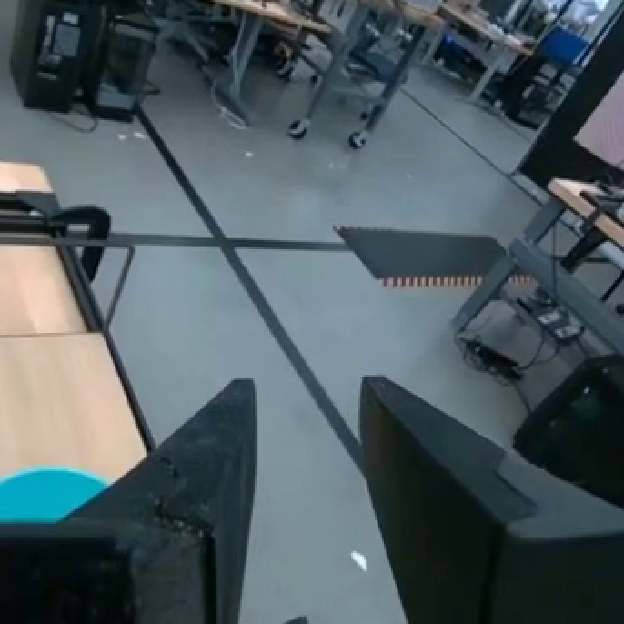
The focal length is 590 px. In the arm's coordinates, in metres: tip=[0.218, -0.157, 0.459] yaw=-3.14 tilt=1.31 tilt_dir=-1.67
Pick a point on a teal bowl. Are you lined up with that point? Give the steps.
Teal bowl: pixel (40, 493)
Going straight down, the gripper lands: below the picture
Error right in the picture ≈ -0.042 m
Error up in the picture ≈ 0.203 m
Picture right, in the arm's axes = (cos(yaw), sin(yaw)) = (cos(-3.14), sin(-3.14)) = (-1.000, -0.002)
Picture up, in the arm's axes = (-sin(yaw), cos(yaw)) = (0.002, -1.000)
Move = error right × picture right + error up × picture up = -0.042 × (-1.000, -0.002) + 0.203 × (0.002, -1.000) = (0.042, -0.203) m
New position = tip + move = (0.218, -0.157) + (0.042, -0.203) = (0.260, -0.360) m
Distance to move = √(0.042² + (-0.203)²) = 0.207 m
Lined up (within 0.02 m)? 0.207 ≥ 0.02, so no
